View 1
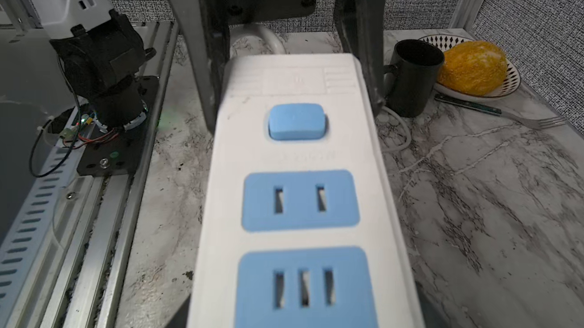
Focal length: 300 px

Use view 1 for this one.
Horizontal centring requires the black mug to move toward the left.
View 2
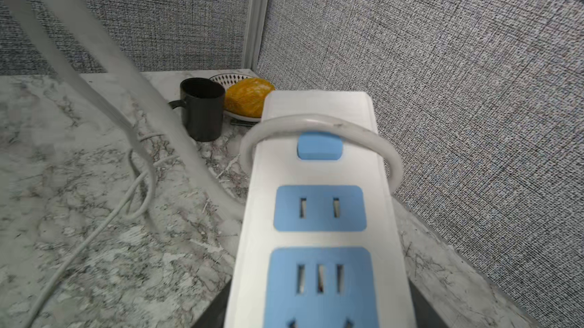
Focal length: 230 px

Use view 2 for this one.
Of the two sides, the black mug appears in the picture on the left.
